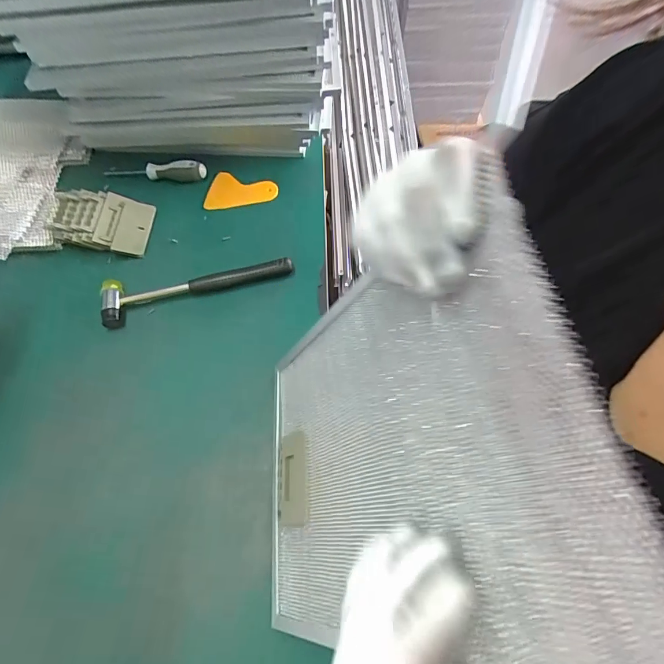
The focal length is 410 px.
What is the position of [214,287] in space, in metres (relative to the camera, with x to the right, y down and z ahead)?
(-0.153, -0.058, 0.534)

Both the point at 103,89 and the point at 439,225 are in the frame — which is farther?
the point at 103,89

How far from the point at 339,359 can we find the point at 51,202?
19.79 inches

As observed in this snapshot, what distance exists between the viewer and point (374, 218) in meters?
0.23

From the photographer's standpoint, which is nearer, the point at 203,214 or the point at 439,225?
the point at 439,225

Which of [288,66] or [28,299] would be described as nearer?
[288,66]

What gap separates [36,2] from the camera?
1.355 feet

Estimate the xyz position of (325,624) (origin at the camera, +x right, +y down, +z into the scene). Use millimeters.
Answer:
(-5, 226, 317)

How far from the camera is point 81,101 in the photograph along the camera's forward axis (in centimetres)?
52.8

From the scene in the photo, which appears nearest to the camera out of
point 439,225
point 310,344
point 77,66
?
point 439,225

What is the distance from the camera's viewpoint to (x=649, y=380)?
214 millimetres

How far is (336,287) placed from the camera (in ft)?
2.47

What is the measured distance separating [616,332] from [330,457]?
235mm

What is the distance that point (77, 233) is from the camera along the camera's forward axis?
1.802 feet

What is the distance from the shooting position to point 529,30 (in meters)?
0.20

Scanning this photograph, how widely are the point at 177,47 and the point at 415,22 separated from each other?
1.09 m

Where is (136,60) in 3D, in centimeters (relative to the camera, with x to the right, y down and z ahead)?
(-22.7, -31.5, 47.6)

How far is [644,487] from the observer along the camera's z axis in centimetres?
21.3

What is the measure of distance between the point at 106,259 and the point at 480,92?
1.51m

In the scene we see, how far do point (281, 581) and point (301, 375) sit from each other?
0.631 ft

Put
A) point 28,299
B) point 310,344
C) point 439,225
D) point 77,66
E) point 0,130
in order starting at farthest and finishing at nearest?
point 0,130
point 28,299
point 77,66
point 310,344
point 439,225

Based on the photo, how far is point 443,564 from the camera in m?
0.21

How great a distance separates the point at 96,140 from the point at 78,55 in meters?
0.13
